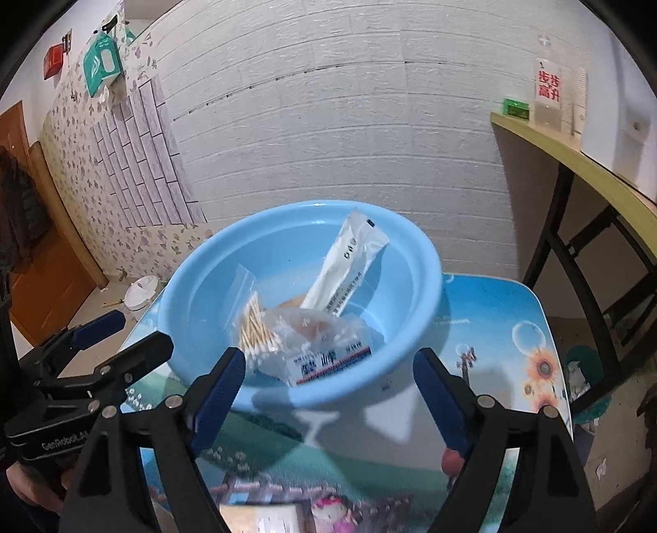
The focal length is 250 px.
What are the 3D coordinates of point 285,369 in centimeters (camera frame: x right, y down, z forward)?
(-3.6, 7.2, 19.5)

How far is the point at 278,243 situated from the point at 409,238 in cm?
16.7

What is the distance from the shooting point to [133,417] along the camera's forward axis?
0.057m

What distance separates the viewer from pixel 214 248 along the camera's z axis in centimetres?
27.3

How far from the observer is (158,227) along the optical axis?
3.048ft

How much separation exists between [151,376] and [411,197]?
653 mm

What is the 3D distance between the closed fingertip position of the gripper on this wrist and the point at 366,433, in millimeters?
111

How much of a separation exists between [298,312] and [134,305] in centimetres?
116.2

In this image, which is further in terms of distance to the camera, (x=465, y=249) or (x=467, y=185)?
(x=465, y=249)

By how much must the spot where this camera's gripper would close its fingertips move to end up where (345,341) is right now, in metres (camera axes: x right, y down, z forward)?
(0.012, 0.012, 0.071)

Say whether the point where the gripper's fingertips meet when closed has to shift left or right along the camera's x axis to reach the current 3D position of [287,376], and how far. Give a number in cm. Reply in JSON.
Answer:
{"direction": "left", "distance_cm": 3.6}

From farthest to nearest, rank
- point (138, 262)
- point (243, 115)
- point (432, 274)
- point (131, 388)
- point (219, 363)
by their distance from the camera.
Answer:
point (138, 262) > point (243, 115) > point (131, 388) > point (432, 274) > point (219, 363)

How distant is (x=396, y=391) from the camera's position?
0.208m

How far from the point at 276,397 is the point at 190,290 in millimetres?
171

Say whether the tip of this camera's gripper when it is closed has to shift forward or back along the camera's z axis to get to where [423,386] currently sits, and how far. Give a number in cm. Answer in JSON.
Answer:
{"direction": "back", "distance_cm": 3.2}

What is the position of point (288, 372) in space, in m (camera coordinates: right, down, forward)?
(-0.033, 0.075, 0.194)

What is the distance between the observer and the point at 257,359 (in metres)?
0.190

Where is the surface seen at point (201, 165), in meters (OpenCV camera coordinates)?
(-0.407, -0.371, 0.667)

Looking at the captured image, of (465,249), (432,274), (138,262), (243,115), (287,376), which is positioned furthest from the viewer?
(138,262)

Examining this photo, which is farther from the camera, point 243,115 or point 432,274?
point 243,115

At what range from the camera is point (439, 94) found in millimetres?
393

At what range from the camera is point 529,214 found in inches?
19.68

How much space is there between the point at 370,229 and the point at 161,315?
218 millimetres

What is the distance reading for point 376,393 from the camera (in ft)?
0.689

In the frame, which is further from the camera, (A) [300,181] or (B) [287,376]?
(A) [300,181]

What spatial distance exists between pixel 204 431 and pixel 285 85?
2.144 feet

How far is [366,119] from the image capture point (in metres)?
0.486
